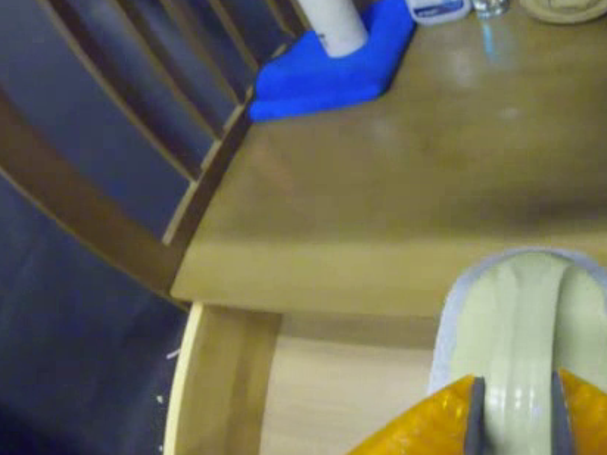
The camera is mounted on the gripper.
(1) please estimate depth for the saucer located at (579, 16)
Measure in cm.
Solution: I'd estimate 29.9 centimeters.
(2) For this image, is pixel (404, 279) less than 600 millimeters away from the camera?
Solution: Yes.
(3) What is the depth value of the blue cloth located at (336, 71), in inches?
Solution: That's 14.8 inches.
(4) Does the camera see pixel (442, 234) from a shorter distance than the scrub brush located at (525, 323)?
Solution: No.
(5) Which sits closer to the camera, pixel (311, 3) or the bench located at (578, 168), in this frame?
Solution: The bench located at (578, 168).
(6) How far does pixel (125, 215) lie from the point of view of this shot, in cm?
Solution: I'd say 32.1 centimeters.
